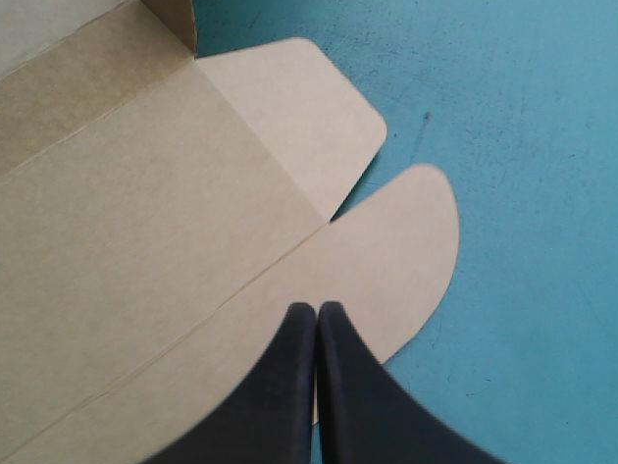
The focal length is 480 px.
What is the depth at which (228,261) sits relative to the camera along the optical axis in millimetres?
356

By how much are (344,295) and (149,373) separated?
0.14m

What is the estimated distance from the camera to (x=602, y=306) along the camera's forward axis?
14.95 inches

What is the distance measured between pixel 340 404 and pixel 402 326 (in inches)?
11.52

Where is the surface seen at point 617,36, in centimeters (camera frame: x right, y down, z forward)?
(32.2, -20.4, 50.1)

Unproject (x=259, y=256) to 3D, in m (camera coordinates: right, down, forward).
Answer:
(-0.037, 0.018, 0.361)

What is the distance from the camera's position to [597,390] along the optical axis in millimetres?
354

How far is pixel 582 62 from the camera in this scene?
1.580 feet

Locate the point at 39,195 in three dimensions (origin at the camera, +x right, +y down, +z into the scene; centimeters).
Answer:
(-19.9, -2.7, 35.9)

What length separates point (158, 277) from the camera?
1.135 feet

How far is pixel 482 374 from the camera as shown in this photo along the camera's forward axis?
35.2 centimetres

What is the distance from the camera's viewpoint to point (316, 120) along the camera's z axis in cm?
41.9

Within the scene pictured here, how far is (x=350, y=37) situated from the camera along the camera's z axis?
1.552ft

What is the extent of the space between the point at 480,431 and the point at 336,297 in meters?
0.13

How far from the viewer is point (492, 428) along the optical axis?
1.112ft

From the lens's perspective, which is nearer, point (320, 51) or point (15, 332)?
point (15, 332)

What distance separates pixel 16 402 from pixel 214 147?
219 millimetres

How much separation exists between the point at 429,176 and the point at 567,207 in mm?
118

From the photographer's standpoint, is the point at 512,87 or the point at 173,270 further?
the point at 512,87

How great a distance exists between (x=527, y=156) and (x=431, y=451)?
41.9cm
